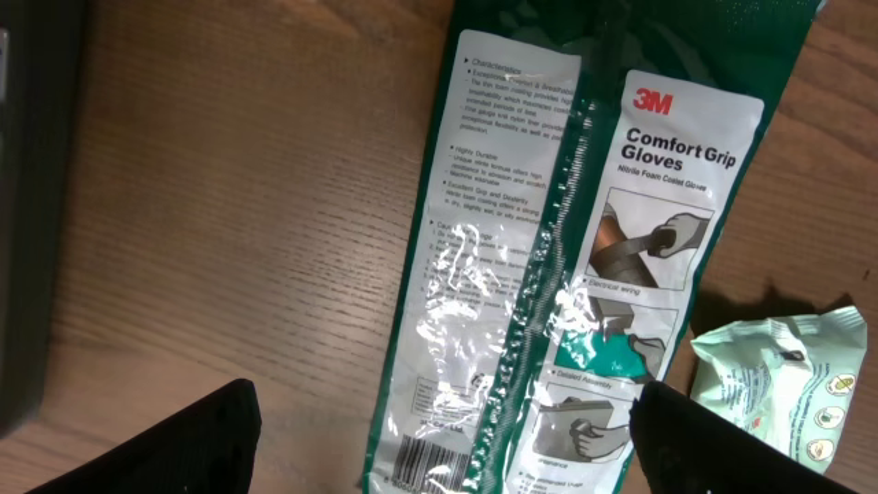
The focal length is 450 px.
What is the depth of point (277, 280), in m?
0.220
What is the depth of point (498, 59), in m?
0.180
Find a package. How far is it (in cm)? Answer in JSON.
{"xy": [608, 96], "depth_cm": 17.7}
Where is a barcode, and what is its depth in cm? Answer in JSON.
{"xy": [428, 467], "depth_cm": 22.9}
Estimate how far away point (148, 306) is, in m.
0.228
